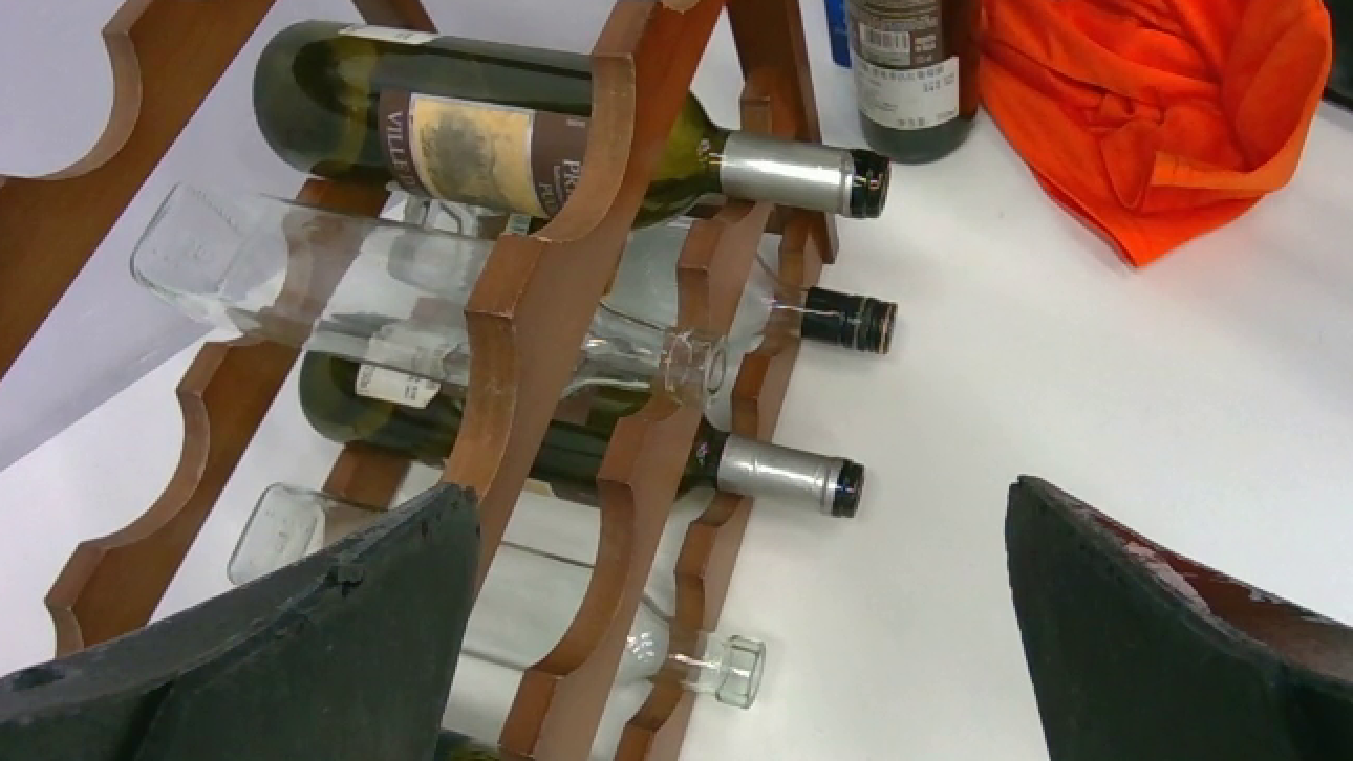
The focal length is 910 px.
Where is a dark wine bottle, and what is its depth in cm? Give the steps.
Pixel: (905, 15)
Opposite edges: (848, 22), (978, 22)
Apparent size = 978 - 848 = 130 px
Real size ≈ 7.0 cm
Depth = focal length · real size / apparent size = 910 · 7.0 / 130 = 49.0 cm
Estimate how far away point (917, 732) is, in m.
0.409
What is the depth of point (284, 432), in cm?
53.9
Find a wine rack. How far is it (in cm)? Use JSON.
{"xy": [22, 227], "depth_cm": 30.6}
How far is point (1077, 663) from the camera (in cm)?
11.7
